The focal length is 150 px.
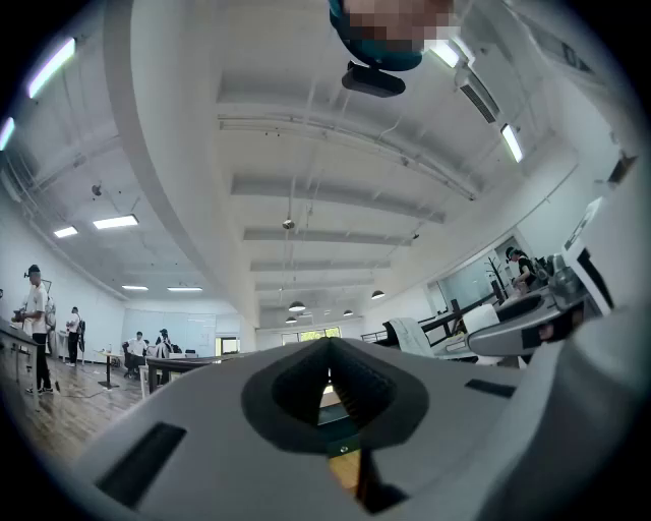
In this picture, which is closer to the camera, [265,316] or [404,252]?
[404,252]

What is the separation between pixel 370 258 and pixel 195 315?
6.730 m

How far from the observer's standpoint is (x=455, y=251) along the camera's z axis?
12.869 ft

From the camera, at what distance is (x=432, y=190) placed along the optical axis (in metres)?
3.050

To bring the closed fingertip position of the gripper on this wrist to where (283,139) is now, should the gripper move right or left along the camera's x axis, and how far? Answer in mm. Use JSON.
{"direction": "left", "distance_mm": 616}

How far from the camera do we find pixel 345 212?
340.5cm

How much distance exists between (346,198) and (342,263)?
117.63 inches

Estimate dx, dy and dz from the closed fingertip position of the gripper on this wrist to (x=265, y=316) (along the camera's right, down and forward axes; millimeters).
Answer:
(-2706, 2545, 6263)

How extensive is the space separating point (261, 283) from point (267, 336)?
7.982 feet

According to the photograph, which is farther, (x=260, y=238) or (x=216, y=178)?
(x=260, y=238)

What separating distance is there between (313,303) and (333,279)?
1505mm

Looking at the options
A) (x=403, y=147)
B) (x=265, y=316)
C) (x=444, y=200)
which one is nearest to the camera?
(x=403, y=147)

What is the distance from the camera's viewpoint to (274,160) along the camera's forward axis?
208.3cm

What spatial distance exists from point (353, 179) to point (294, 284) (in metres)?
4.540

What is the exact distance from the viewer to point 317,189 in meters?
2.744

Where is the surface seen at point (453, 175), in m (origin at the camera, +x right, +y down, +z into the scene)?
(2.671, -1.764, 2.448)

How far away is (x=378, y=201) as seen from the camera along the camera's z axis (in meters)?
3.260

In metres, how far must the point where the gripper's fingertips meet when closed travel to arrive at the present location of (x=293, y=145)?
2.539

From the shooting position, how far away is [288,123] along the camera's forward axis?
5.133 ft

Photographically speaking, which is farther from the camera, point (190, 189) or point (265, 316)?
point (265, 316)

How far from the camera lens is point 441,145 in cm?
200.5

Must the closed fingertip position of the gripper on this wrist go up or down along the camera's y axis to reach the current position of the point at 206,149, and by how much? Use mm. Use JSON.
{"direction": "up", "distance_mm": 1316}

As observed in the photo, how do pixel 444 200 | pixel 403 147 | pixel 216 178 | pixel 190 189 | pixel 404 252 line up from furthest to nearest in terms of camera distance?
pixel 404 252
pixel 444 200
pixel 403 147
pixel 216 178
pixel 190 189

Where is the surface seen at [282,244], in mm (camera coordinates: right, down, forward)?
(-1203, -393, 4089)

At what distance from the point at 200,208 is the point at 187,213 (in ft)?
1.023

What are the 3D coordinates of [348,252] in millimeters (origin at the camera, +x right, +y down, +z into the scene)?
(735, -207, 5060)

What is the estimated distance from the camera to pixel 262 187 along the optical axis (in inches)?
96.88
